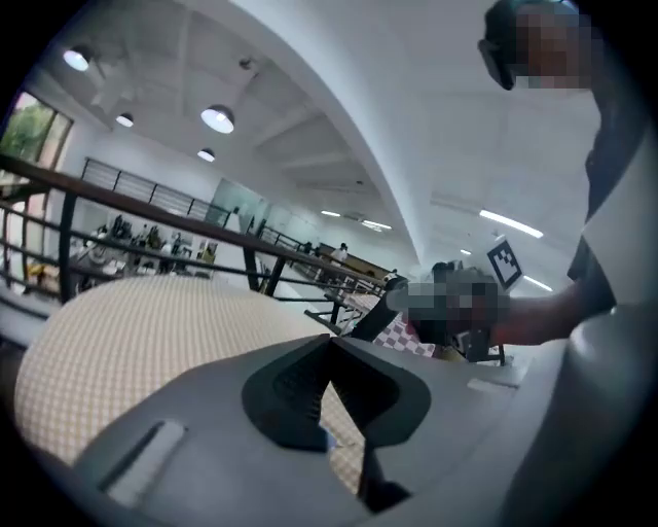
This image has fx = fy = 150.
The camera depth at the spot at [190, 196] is 4.65 m.
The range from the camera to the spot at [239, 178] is 5.52 m.
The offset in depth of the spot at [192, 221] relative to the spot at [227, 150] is -4.07 m.
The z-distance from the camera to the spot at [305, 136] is 3.68 m.
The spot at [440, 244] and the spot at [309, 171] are 6.42 m apart.
